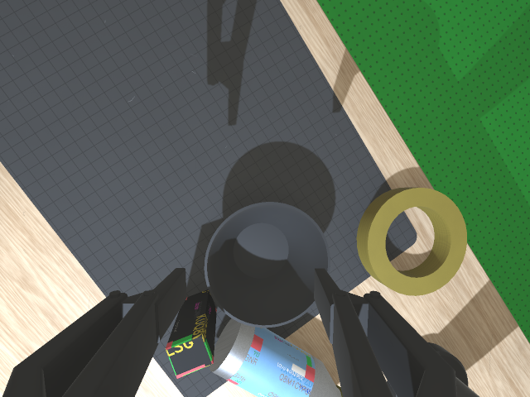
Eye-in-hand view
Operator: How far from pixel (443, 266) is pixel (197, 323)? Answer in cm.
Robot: roughly 26 cm
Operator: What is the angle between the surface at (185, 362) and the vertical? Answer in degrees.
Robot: roughly 90 deg
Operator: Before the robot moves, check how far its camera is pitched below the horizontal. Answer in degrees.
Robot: roughly 81 deg
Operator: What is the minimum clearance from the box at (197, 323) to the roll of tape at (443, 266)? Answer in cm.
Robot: roughly 16 cm
